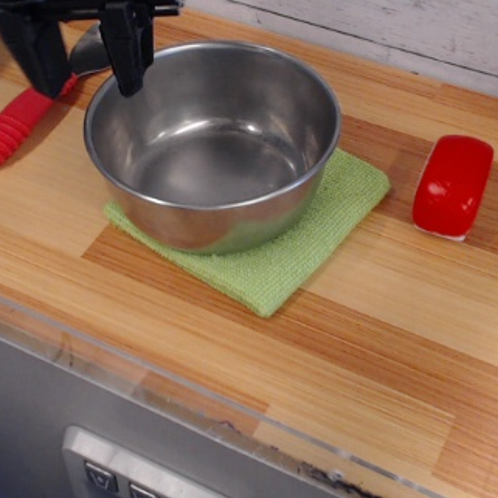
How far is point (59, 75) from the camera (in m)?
0.45
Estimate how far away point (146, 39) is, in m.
0.43
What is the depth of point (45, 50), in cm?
43.6
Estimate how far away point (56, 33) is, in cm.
44.6
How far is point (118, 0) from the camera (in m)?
0.40
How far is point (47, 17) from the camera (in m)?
0.42
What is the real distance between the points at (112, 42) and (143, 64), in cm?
3.2
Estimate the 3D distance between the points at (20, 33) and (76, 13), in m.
0.03
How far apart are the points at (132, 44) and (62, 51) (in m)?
0.06
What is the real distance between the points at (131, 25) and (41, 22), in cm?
5.3
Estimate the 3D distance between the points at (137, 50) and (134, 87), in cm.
2.0
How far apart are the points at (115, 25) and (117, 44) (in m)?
0.01
